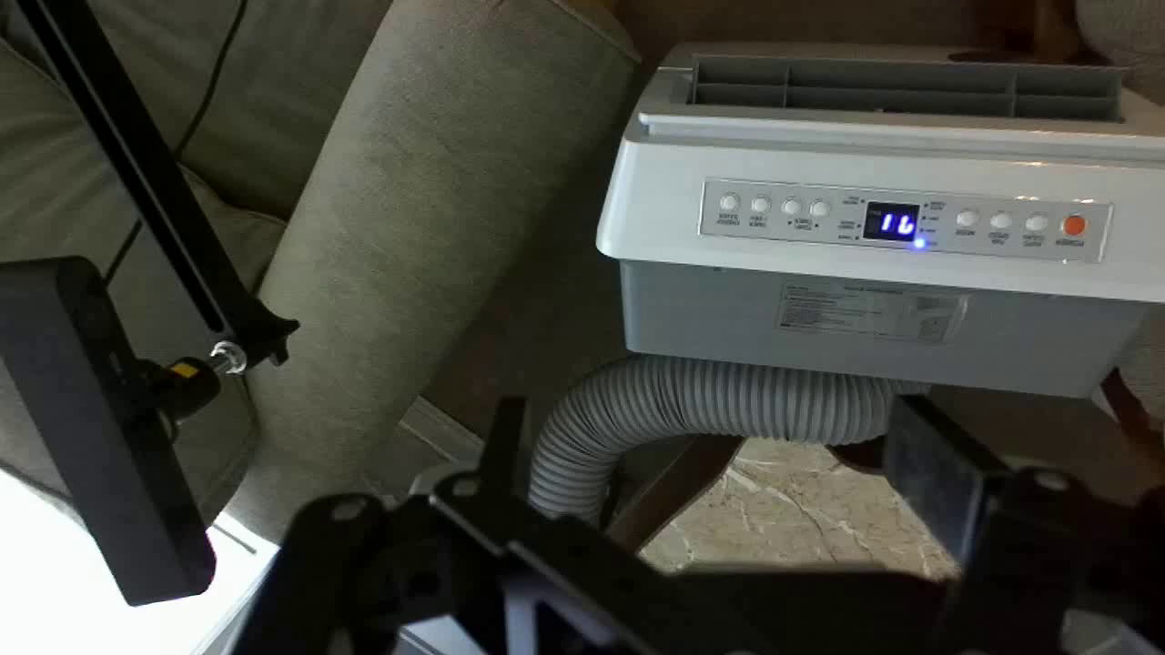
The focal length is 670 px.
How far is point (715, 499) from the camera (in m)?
1.058
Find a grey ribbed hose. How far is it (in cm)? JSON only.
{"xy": [649, 398], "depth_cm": 93.0}
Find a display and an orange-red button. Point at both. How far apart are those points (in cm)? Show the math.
Display: pixel (892, 219), depth ~ 55.0 cm
Orange-red button: pixel (1074, 224), depth ~ 53.2 cm
Offset across the image ~ 13.6 cm
Depth offset = 55.0 - 53.2 = 1.8 cm
Distance = sqrt(offset across the image**2 + depth offset**2) = sqrt(13.6**2 + 1.8**2) = 13.7 cm
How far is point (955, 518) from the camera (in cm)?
13.2
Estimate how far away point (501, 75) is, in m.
0.686
